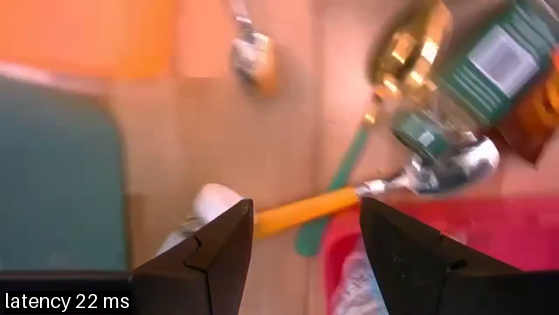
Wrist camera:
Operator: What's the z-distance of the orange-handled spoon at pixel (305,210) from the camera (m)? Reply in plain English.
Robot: Looks like 0.219 meters.
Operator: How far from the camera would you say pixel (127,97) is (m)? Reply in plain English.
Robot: About 0.225 meters from the camera.
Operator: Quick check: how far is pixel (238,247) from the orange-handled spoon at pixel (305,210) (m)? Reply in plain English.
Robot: About 0.143 meters apart.
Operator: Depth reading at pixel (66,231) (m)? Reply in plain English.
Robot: Close to 0.247 meters.
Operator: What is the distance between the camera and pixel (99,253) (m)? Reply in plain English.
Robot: It's roughly 0.248 meters from the lens.
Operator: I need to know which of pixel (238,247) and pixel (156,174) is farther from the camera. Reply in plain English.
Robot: It's pixel (156,174).
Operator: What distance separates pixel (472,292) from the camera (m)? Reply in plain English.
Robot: Approximately 0.052 meters.
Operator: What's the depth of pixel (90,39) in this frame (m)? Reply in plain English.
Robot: 0.218 meters from the camera.
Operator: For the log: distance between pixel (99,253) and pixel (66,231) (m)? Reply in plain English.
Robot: The distance is about 0.035 meters.
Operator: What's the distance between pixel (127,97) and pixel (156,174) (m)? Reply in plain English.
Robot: That's roughly 0.066 meters.
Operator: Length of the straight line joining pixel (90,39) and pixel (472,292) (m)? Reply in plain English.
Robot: 0.275 meters or so.
